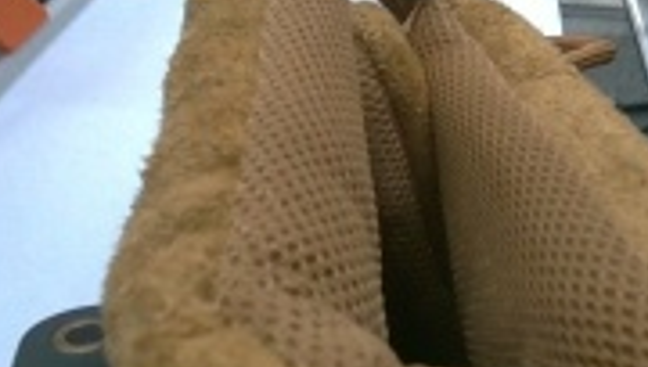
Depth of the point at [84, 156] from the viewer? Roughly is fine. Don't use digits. thirty-three centimetres
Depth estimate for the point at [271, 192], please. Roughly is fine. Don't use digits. seven centimetres
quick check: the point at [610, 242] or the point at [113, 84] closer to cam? the point at [610, 242]
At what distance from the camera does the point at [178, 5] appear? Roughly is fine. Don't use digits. forty-three centimetres
